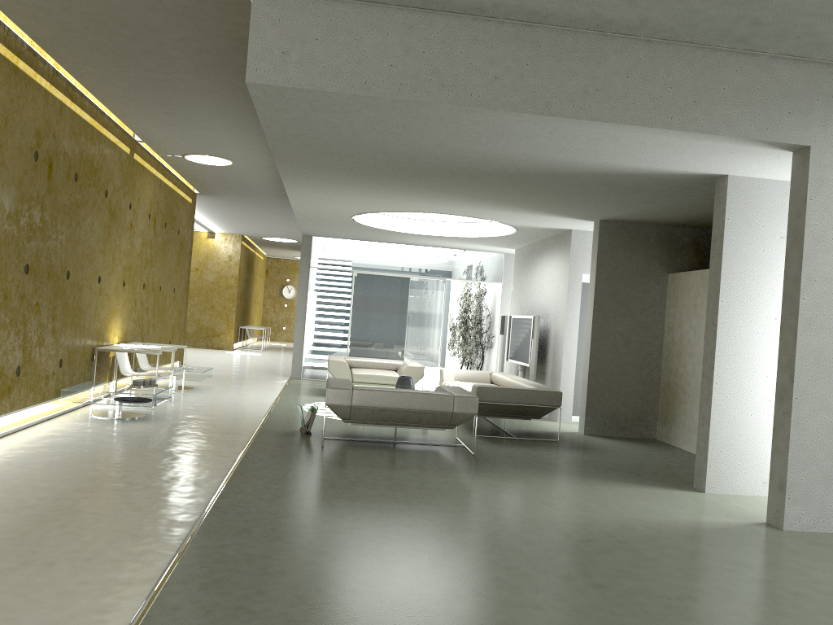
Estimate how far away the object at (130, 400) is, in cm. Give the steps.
Opposite edges: (114, 399), (152, 399)
Physical size ≈ 40.0 cm
Apparent size = 152 − 114 = 38 px
Focal length ≈ 720 px
Depth = focal length × physical size / apparent size = 720 × 40.0 / 38 = 757.9 cm
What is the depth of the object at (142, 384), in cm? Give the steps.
Opposite edges: (130, 387), (157, 386)
Physical size ≈ 29.6 cm
Apparent size = √((157 − 130)² + (387 − 386)²) = 27 px
Depth = focal length × physical size / apparent size = 720 × 29.6 / 27 = 789.3 cm
